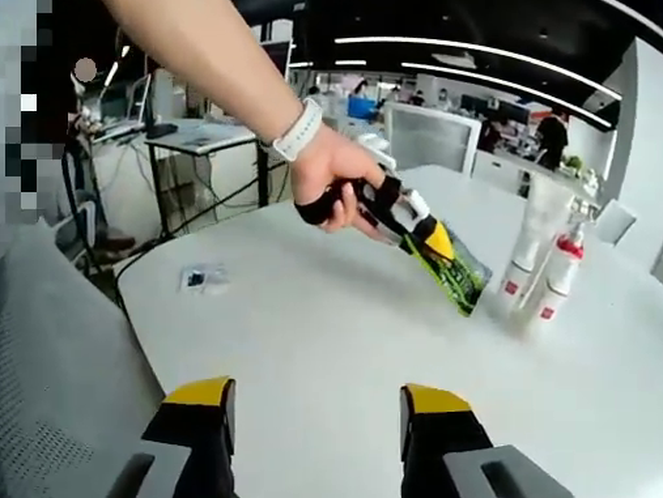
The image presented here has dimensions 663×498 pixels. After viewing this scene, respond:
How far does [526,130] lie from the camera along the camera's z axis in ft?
11.37

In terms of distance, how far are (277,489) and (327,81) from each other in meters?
5.74

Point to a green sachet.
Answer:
(459, 275)

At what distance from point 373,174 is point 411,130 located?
1003 millimetres

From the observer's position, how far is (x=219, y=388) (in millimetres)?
91

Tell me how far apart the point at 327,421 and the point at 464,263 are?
0.24 metres

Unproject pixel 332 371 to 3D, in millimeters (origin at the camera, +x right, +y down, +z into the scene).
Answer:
(2, 110, 232)

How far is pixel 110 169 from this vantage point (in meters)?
1.14

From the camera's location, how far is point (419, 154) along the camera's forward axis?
3.904 feet

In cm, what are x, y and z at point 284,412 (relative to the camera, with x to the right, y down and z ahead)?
(-3.7, 13.1, 19.2)

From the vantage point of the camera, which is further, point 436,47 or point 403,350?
point 436,47

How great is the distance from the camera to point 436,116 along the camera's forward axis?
3.317 ft

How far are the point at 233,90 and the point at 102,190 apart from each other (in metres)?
1.56

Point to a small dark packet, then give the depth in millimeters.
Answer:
(200, 277), 327 millimeters

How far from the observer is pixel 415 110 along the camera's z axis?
1.03 meters

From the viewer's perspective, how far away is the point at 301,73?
4604 millimetres

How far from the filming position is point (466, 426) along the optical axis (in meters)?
0.07

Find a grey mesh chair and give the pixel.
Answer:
(26,375)

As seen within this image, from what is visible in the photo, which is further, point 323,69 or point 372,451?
point 323,69

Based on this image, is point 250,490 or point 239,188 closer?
point 250,490

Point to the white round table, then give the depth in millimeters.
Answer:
(315, 323), 282 millimeters
